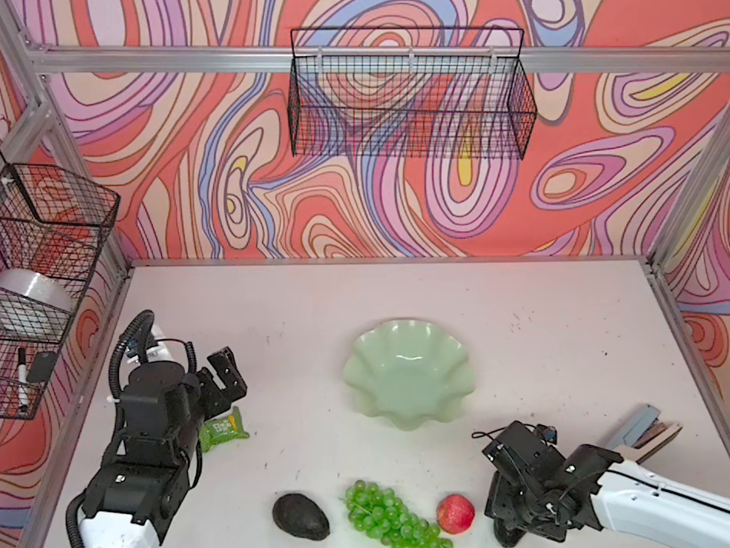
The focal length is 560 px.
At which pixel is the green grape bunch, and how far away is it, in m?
(376, 509), 0.828 m
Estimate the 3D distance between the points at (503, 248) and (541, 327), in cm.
23.0
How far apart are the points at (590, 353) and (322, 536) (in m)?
0.611
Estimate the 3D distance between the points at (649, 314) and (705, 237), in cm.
18.5
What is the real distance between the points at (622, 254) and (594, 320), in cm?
24.8
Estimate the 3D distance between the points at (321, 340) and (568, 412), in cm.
47.7
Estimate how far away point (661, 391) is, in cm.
104.3
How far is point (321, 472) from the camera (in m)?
0.927
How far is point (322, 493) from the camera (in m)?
0.900
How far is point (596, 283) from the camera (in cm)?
122.0
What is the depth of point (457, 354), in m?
1.034
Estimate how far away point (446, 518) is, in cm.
83.7
